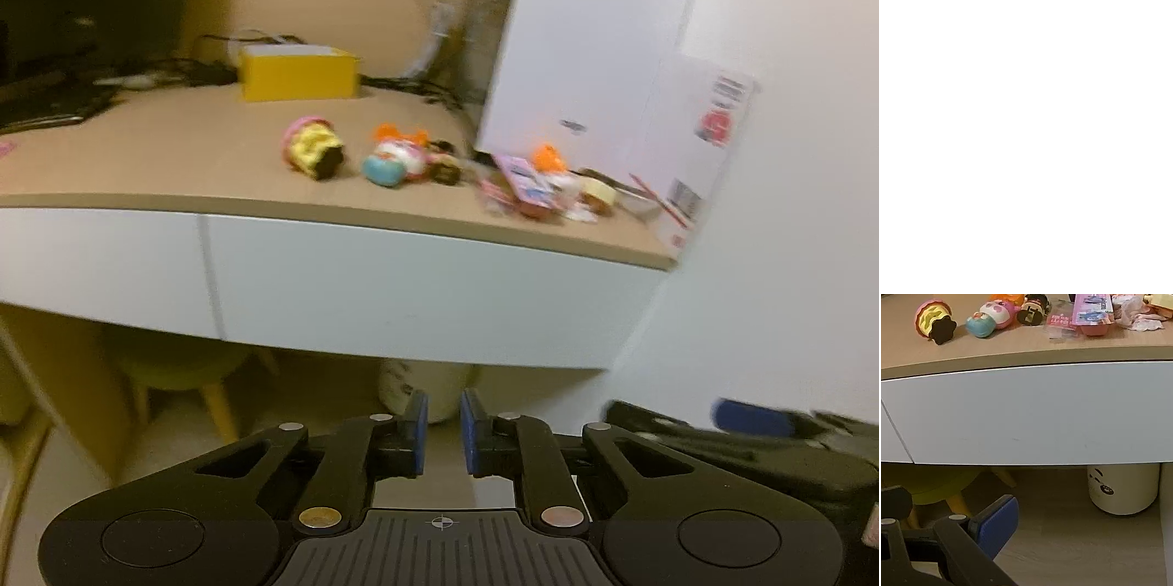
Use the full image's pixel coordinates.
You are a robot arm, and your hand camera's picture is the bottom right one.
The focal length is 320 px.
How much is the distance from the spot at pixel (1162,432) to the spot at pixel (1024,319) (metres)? 0.22 m.
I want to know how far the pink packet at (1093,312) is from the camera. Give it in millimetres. 322 mm.
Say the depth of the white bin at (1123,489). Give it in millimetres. 955 mm.
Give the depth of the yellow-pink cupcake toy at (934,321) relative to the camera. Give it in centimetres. 37 cm.
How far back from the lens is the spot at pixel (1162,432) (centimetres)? 36 cm.
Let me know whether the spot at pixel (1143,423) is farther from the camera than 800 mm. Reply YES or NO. NO.
